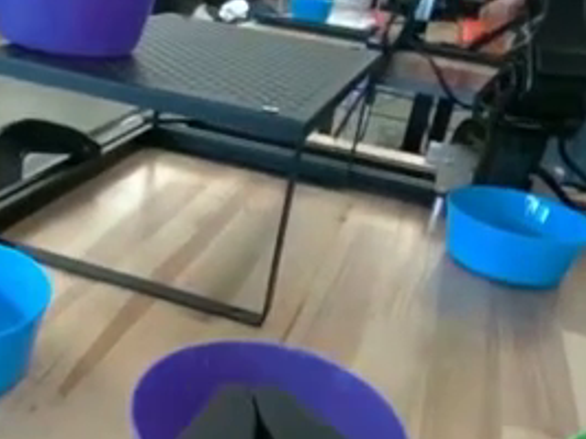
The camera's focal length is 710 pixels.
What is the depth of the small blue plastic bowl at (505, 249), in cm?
50.6
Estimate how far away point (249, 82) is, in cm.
45.1
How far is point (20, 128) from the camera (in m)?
0.60
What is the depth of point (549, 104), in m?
0.61
